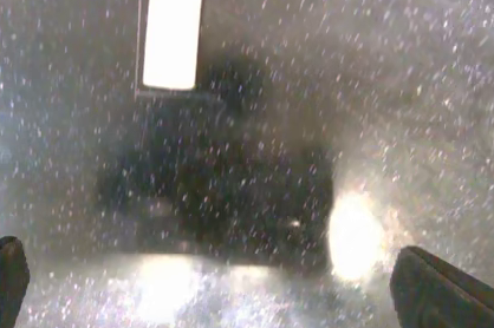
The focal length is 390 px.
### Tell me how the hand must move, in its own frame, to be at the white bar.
left: 1.1 cm; up: 5.4 cm; forward: 3.0 cm

